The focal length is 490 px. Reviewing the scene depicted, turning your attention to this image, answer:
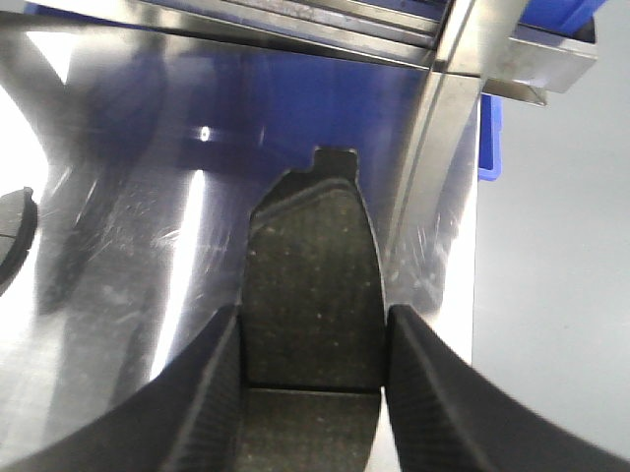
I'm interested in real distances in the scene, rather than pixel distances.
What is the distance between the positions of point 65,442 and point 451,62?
54.4 centimetres

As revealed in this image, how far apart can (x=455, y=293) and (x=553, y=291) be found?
103.1 centimetres

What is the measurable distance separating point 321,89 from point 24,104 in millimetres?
308

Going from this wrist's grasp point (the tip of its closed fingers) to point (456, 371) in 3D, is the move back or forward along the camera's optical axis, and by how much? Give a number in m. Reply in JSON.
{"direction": "back", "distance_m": 0.033}

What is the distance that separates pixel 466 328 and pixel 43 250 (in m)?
0.378

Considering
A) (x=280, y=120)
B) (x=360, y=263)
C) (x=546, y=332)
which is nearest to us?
(x=360, y=263)

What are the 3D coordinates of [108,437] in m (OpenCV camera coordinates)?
(-0.028, 0.030, 0.068)

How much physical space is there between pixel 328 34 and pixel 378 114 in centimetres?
12.2

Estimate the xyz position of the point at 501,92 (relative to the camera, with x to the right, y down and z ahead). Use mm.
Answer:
(250, -173, 656)

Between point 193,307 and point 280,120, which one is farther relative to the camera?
point 280,120

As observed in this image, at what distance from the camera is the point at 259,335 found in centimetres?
11.2

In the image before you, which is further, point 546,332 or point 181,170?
point 546,332

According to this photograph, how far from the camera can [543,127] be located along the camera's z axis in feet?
5.102

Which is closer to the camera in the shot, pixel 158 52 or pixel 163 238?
pixel 163 238

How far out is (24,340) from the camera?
405mm

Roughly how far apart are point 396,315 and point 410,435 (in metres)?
0.026

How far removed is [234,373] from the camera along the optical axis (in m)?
0.105

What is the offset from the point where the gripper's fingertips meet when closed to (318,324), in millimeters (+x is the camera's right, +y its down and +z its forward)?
(1, -6, -8)

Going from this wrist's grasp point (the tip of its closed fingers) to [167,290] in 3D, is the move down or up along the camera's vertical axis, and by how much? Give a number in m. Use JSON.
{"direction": "down", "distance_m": 0.030}

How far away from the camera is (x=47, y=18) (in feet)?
1.822

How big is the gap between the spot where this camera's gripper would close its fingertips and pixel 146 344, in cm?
32.7

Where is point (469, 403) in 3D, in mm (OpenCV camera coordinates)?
(24, 29, 77)

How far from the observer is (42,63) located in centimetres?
52.9

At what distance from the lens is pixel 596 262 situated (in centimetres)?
136.6

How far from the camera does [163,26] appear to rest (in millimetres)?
556

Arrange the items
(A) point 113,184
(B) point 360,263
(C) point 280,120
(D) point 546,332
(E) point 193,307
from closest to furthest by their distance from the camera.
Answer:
1. (B) point 360,263
2. (E) point 193,307
3. (A) point 113,184
4. (C) point 280,120
5. (D) point 546,332

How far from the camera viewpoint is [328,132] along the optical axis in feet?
1.674
